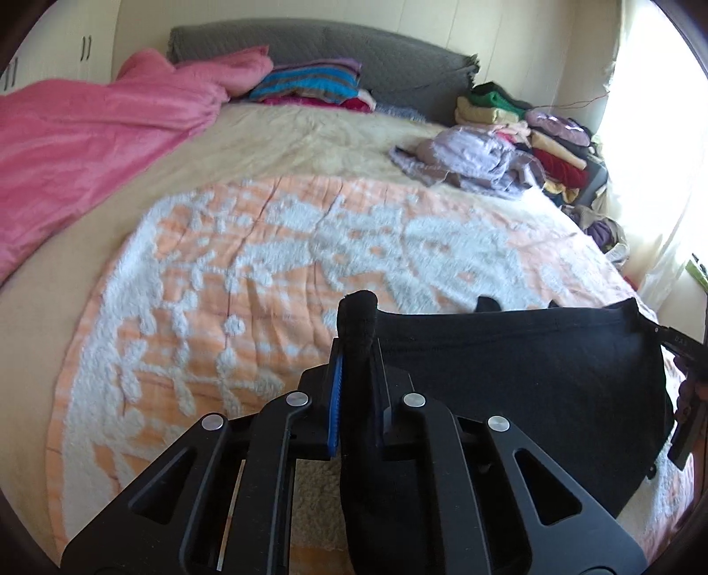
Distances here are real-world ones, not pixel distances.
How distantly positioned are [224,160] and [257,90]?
1.07 m

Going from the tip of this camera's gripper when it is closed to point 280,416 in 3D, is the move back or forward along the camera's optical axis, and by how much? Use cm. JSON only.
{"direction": "back", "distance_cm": 6.3}

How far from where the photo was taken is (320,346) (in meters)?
0.20

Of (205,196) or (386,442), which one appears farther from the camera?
(205,196)

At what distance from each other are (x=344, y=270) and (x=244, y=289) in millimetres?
97

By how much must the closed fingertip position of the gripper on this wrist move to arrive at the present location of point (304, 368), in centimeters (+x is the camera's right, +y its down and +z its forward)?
(-3.3, 2.4, 4.8)

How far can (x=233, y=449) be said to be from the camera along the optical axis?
6.0 centimetres

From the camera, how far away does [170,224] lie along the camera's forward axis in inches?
10.03

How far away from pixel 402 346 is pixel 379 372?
86mm

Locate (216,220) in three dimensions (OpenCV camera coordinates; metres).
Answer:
(-0.158, -0.070, 0.281)

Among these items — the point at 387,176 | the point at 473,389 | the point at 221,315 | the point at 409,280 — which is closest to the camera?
the point at 473,389

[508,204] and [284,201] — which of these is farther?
[508,204]

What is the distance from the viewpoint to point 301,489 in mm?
118

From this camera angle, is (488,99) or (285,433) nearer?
(285,433)

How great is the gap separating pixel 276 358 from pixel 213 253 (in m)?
0.14

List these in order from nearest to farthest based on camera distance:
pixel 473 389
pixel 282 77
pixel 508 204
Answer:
1. pixel 473 389
2. pixel 508 204
3. pixel 282 77

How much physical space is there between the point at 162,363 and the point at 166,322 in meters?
0.04

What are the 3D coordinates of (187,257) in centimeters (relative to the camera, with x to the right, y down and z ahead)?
(-16.5, -2.4, 23.5)

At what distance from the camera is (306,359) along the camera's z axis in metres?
0.18

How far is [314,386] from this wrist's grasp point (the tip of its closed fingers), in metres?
0.04

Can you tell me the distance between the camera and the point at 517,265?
345 millimetres

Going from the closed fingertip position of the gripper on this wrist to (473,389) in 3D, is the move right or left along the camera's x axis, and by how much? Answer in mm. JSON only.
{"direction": "right", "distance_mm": 78}

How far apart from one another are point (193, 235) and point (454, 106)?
6.401ft

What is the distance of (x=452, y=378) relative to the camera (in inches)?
6.35

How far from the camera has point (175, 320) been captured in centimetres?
17.9

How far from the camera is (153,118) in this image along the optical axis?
1.322 feet

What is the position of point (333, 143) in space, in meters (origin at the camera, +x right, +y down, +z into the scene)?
(-0.052, -0.367, 0.655)
